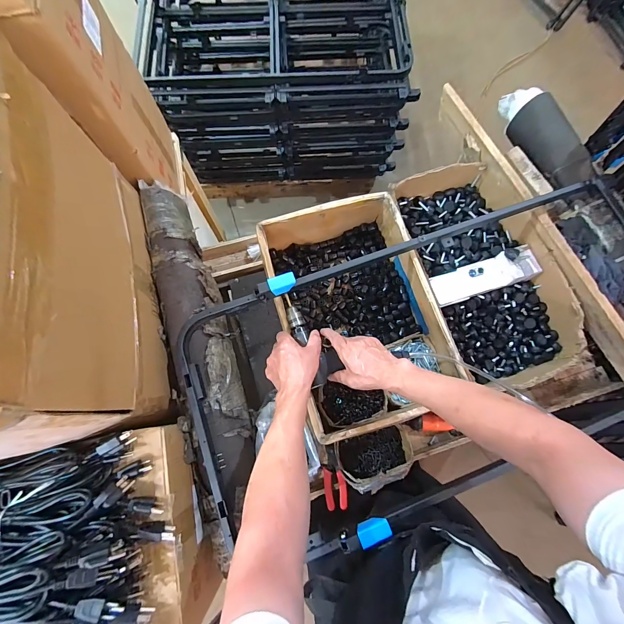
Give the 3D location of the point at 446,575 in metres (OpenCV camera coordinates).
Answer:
(0.147, 0.287, 0.320)

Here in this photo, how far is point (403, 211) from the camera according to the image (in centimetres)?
86.9

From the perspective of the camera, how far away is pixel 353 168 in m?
1.59

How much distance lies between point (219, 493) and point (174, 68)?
71.28 inches

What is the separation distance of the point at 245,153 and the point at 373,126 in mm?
591

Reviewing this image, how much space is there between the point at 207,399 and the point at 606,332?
923 mm

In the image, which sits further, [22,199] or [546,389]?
[546,389]

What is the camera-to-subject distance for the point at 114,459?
51.1cm

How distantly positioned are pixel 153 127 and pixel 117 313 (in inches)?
24.12

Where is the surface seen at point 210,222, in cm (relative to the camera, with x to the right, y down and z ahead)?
(-43.6, -38.3, 136.8)

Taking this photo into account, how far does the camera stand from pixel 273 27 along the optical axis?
4.163ft

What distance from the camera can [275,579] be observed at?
34.9 cm

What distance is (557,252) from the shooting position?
73.1 centimetres

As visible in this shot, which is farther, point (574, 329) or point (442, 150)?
point (442, 150)

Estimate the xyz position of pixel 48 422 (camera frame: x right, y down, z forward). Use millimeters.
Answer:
(-319, 135, 382)

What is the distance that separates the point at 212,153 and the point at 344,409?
130.3cm

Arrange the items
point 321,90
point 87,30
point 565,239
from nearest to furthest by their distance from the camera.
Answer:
point 87,30 → point 565,239 → point 321,90

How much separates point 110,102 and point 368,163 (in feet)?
3.90

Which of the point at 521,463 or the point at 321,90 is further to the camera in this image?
the point at 321,90

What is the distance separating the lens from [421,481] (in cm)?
83.7

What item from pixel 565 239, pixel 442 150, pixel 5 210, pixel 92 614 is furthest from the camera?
pixel 442 150

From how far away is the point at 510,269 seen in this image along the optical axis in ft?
2.55

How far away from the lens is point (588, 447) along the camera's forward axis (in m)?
0.34
